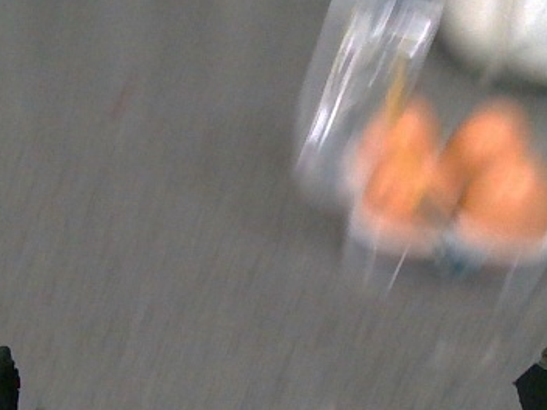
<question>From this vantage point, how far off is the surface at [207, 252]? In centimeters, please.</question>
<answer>Seen from the camera, the surface at [207, 252] lies at a depth of 30.7cm.</answer>
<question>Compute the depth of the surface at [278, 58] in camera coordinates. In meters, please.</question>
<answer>From the viewpoint of this photo, the surface at [278, 58] is 0.536m away.</answer>
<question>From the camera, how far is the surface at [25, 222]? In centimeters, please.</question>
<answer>Seen from the camera, the surface at [25, 222] lies at a depth of 31.4cm.</answer>
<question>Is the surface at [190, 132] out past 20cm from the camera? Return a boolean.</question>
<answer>True</answer>
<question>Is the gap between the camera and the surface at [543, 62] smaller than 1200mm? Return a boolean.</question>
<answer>True</answer>
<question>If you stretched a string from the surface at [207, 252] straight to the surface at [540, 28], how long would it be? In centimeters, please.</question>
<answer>The straight-line distance between the surface at [207, 252] and the surface at [540, 28] is 32.7cm.</answer>
